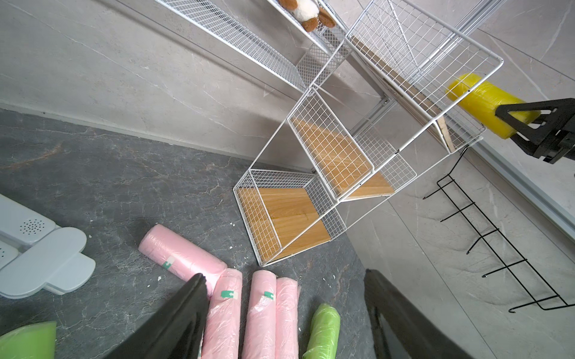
Along where the gripper points, the separation between its tips and the pink rolls located at (x=258, y=313) is 5 inches.
Relative to the end effector, the pink rolls located at (x=258, y=313) falls on the left.
